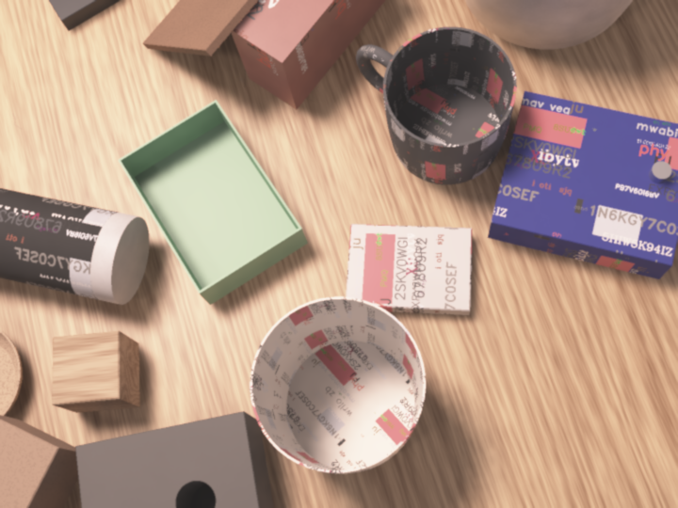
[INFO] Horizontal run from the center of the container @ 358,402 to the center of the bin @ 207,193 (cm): 17.4 centimeters
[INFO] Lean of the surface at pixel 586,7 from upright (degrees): 3 deg
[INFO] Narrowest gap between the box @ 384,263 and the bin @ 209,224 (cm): 3.1 centimeters
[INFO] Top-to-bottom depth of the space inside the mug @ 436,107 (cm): 7.4 centimeters
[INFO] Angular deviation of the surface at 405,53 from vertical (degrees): 1 deg
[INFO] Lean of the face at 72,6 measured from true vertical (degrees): 90 deg
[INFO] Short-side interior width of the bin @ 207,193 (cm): 8.0 centimeters
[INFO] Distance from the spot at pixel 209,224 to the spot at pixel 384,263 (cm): 13.4 centimeters
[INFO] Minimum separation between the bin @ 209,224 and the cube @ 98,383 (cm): 5.7 centimeters
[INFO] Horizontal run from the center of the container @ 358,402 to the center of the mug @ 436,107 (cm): 21.1 centimeters
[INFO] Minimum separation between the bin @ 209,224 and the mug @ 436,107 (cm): 8.7 centimeters
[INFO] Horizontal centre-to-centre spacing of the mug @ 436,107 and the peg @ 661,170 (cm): 14.8 centimeters
